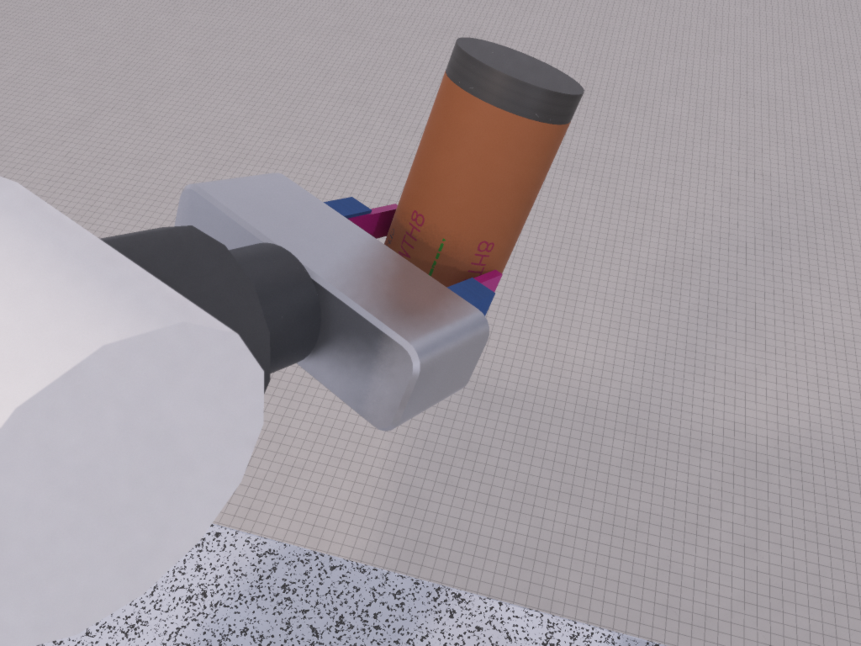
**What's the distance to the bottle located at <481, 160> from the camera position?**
about 36.6 centimetres

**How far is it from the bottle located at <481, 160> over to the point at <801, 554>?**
about 148.3 centimetres

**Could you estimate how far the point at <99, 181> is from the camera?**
about 234.1 centimetres

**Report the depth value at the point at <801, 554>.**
about 154.8 centimetres

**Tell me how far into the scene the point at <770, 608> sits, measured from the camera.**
about 147.5 centimetres

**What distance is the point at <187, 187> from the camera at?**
about 34.3 centimetres

